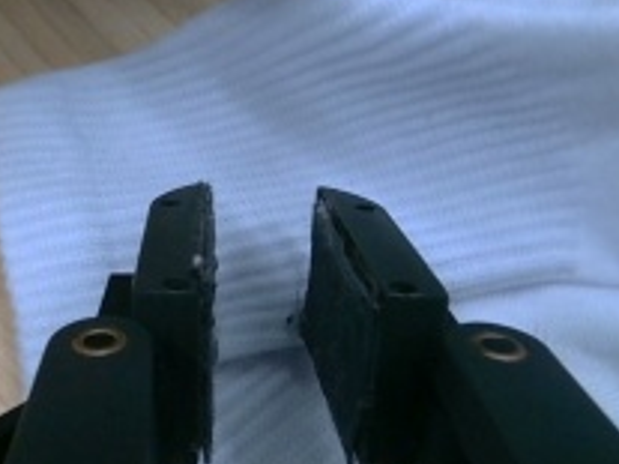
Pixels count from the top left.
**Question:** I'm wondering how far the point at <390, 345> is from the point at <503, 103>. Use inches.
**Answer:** 3.0 in

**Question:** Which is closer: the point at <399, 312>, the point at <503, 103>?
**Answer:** the point at <399, 312>

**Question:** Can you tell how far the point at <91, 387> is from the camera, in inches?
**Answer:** 2.3 in

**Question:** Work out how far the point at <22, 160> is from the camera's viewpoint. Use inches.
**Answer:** 5.1 in

